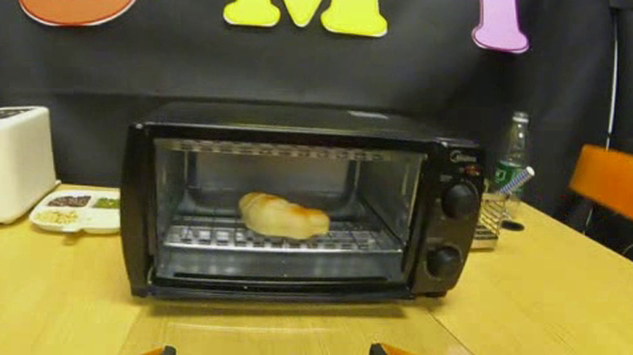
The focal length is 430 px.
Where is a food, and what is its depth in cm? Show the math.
Position in the image: (278, 218)
Opposite edges: (241, 210), (329, 225)
Apparent size = √((329 − 241)² + (225 − 210)²) = 89 px
Actual size ≈ 8.8 cm
Distance from the camera = focal length × actual size / apparent size = 430 × 8.8 / 89 = 42.5 cm
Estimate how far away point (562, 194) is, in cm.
92.3
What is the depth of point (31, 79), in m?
0.72
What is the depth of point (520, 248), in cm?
55.4
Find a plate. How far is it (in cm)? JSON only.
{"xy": [76, 211], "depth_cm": 55.8}
